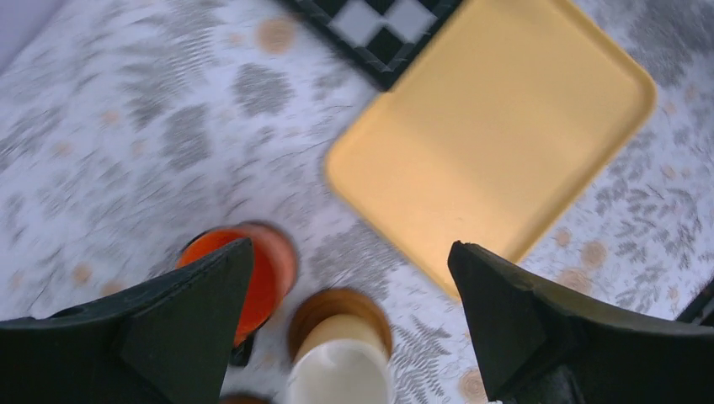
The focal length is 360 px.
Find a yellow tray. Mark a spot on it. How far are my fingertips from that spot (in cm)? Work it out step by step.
Where the fingertips would meet: pixel (353, 251), depth ≈ 14.9 cm
Yellow tray: pixel (474, 151), depth ≈ 37.9 cm
Ahead = object depth - fingertip depth = 37.9 - 14.9 = 23.0 cm
Right of the fingertips ≈ 12.4 cm
Down from the fingertips ≈ -7.6 cm
Straight-line distance = sqrt(ahead^2 + right^2 + down^2) = sqrt(23.0^2 + 12.4^2 + (-7.6)^2) = 27.2 cm
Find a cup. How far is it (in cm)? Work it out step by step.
Pixel: (340, 374)
Opposite edges: (291, 371), (389, 371)
Span in pixels = 389 - 291 = 98 px
True span ≈ 7.3 cm
Depth = focal length * true span / span in pixels = 360 * 7.3 / 98 = 26.8 cm
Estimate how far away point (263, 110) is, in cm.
37.7
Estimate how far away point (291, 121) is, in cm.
37.8
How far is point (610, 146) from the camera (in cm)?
38.2
